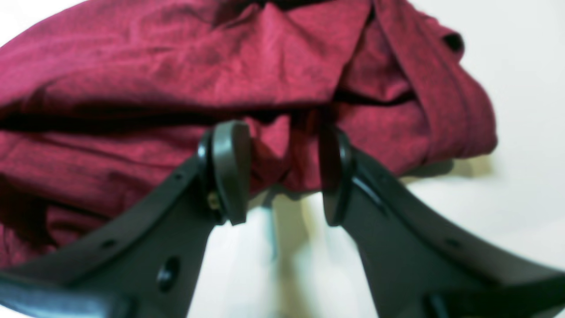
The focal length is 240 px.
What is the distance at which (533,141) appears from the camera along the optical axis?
0.444ft

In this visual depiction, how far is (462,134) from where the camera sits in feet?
0.365

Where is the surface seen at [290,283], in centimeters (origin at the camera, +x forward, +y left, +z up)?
(12.7, -0.4, -6.5)

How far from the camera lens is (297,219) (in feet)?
0.445

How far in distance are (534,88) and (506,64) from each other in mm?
21

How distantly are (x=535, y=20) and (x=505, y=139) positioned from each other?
0.296ft

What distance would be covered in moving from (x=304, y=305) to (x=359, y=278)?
3.1cm

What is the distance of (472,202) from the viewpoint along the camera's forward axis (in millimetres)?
129

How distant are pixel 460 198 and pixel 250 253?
0.386 feet

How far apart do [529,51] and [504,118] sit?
0.170ft

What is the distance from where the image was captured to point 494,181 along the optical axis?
0.432 ft

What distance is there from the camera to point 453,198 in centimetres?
13.0

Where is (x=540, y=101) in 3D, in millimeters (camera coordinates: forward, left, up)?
(140, -152, 34)

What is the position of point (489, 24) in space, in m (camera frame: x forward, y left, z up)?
(0.155, -0.134, 0.087)

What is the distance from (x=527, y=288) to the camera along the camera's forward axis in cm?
3.9

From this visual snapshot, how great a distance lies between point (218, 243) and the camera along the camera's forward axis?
0.446 feet

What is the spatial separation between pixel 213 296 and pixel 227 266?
16 mm

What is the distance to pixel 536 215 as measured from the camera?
0.412 ft
